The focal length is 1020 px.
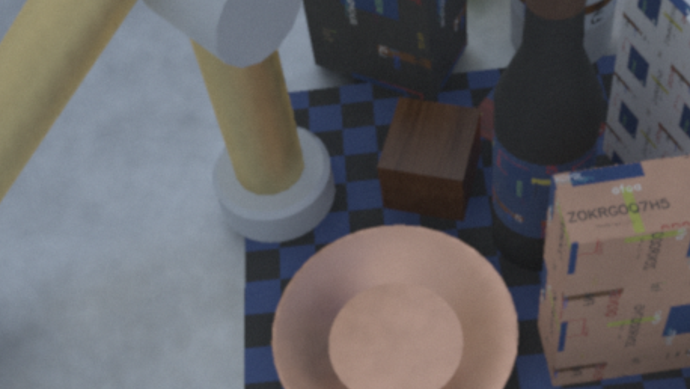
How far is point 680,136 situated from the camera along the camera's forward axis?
0.59 m

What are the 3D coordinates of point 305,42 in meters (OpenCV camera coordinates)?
(-0.031, -0.118, 0.794)

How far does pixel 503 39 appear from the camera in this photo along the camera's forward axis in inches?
30.46

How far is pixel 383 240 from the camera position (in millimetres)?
661

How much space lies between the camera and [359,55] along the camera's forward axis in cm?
73.9

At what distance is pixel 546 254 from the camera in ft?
1.83

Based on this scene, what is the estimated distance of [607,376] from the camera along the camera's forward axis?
606mm

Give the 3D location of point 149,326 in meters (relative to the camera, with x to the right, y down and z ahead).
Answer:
(-0.126, 0.085, 0.667)

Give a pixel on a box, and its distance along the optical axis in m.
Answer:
[647, 263], 0.501 m

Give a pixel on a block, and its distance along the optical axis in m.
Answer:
(430, 159), 0.656 m

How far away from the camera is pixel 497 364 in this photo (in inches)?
23.79

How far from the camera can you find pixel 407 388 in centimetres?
61.6
